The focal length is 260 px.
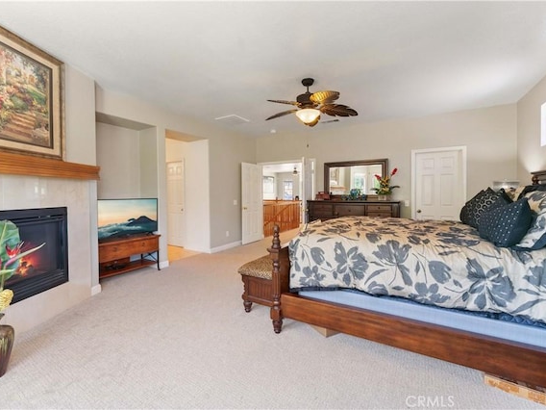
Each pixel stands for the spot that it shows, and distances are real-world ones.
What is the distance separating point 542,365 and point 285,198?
1115cm

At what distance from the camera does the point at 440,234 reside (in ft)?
7.47

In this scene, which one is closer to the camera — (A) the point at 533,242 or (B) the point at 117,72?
(A) the point at 533,242

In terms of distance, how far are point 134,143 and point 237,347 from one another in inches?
160

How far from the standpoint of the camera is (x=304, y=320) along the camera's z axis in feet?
7.26

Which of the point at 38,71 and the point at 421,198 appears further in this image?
the point at 421,198

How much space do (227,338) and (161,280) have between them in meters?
2.00

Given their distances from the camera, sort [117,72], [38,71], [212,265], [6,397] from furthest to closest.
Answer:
[212,265], [117,72], [38,71], [6,397]

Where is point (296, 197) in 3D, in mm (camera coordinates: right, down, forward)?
(1049, -326, 11433)

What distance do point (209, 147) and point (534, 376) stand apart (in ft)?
17.6

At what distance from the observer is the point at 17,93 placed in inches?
96.5

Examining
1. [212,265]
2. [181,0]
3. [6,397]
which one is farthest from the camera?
[212,265]

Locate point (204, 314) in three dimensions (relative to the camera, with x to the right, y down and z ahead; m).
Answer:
(-0.73, 1.15, 2.72)

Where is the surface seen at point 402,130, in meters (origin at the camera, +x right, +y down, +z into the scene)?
(2.65, -1.53, 5.28)

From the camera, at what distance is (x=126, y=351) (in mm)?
2074

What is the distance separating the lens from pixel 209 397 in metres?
1.61

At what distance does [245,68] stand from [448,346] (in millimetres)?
3273

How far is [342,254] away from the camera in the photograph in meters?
2.07

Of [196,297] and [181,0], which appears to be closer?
[181,0]

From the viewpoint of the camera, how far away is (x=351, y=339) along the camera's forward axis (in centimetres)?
224

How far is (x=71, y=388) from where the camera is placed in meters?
1.68

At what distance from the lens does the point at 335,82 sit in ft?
11.4

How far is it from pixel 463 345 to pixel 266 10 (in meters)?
2.84
